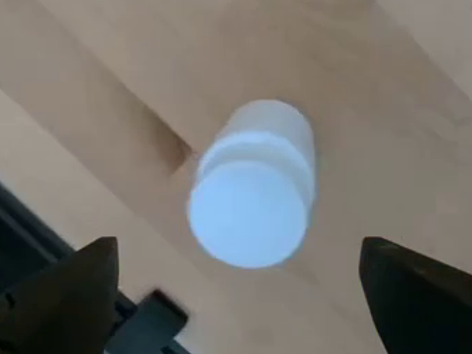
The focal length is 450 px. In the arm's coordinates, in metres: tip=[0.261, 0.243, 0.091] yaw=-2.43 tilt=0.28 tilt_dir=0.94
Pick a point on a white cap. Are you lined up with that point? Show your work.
White cap: at (252, 195)
Spot straight below the gripper: (255, 203)
Error right in the image ≈ -0.001 m
Error up in the image ≈ 0.002 m
Image right, in the arm's axes = (cos(yaw), sin(yaw)) = (cos(-2.43), sin(-2.43)) = (-0.757, -0.653)
Image up, in the arm's axes = (-sin(yaw), cos(yaw)) = (0.653, -0.757)
Move = error right × image right + error up × image up = -0.001 × (-0.757, -0.653) + 0.002 × (0.653, -0.757) = (0.002, -0.001) m
New position = tip + move = (0.261, 0.243) + (0.002, -0.001) = (0.263, 0.242) m
Distance to move = √(0.002² + (-0.001)²) = 0.002 m
Lined up (within 0.02 m)? 0.002 < 0.02, so yes
